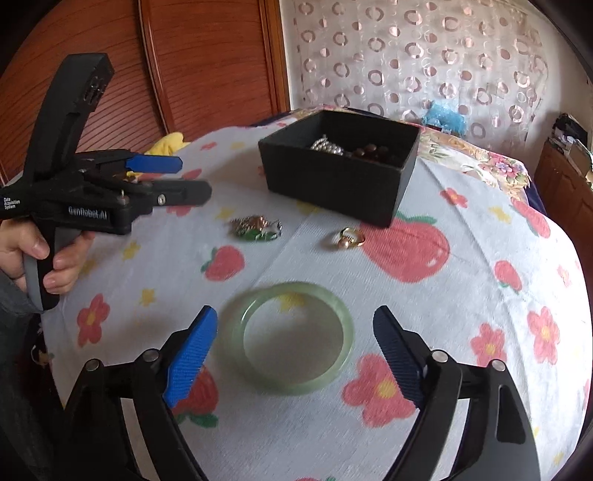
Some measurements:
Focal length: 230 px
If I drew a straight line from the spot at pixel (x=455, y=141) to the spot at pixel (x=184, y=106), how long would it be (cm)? 135.0 cm
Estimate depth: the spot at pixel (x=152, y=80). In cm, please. 54.8 cm
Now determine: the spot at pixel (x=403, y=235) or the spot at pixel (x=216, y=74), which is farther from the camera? The spot at pixel (x=216, y=74)
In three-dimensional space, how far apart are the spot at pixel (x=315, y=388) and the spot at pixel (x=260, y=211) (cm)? 15.7 cm
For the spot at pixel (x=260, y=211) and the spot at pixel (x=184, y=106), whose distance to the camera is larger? The spot at pixel (x=184, y=106)
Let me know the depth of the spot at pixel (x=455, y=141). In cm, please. 91.3 cm
